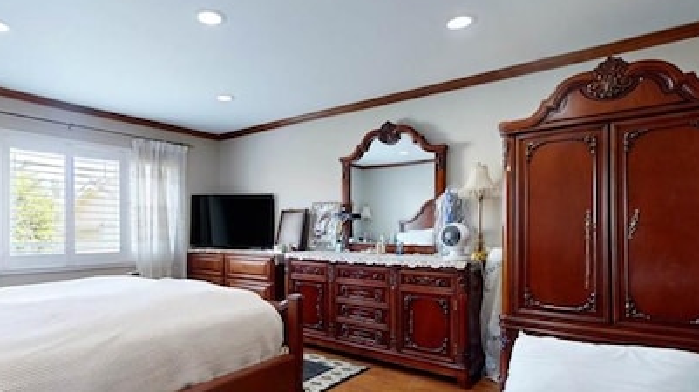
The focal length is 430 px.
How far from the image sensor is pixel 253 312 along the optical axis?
2.23 meters

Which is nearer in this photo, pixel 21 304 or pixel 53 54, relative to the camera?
pixel 21 304

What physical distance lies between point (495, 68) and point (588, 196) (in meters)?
1.28

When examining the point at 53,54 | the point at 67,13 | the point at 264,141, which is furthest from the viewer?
the point at 264,141

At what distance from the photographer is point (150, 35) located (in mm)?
2614

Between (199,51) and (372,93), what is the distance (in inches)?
63.4

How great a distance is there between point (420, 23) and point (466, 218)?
1.62 metres

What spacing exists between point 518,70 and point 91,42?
297 centimetres

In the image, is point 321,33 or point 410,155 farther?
point 410,155

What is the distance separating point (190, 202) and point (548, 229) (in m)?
3.81

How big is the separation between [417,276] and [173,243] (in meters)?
2.84

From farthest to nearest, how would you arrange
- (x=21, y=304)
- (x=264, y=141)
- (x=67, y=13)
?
(x=264, y=141)
(x=67, y=13)
(x=21, y=304)

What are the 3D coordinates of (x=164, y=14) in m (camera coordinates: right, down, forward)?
(-1.04, -1.01, 2.38)

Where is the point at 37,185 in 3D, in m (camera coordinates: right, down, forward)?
(-2.89, -0.10, 3.64)

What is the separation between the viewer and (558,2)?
256 cm

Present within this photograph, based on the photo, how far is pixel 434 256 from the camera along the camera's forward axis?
3.49 metres

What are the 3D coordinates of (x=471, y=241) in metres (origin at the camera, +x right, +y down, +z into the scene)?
(0.93, 0.37, 3.56)

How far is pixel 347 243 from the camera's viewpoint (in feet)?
13.6

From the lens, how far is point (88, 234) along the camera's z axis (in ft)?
13.1

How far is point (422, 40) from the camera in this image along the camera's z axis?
293cm

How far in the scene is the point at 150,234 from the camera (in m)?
4.45

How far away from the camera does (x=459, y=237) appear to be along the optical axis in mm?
3397

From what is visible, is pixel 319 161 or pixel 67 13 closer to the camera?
pixel 67 13
